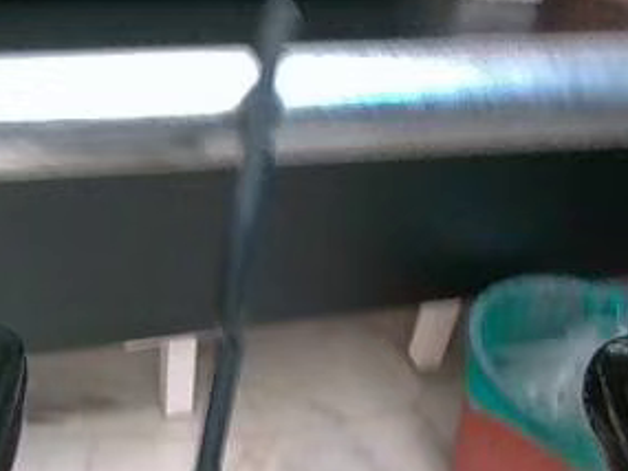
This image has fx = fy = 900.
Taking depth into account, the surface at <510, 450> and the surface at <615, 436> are 950 millimeters apart.
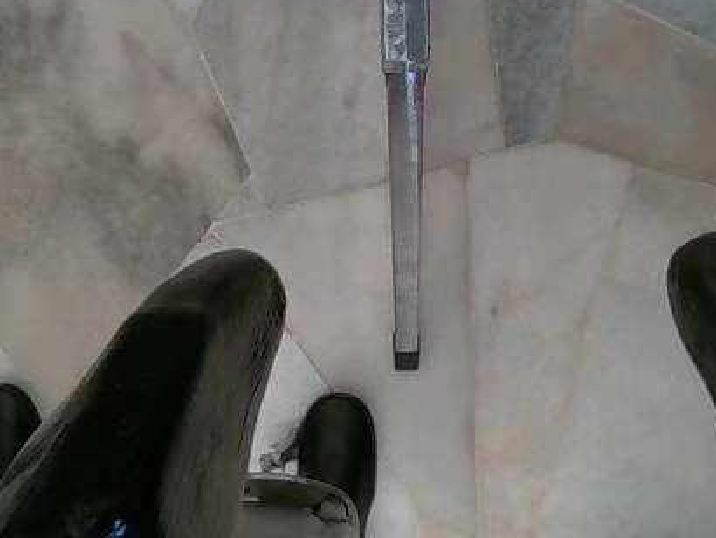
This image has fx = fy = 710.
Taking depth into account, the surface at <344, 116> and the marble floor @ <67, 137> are 264 millimeters apart.
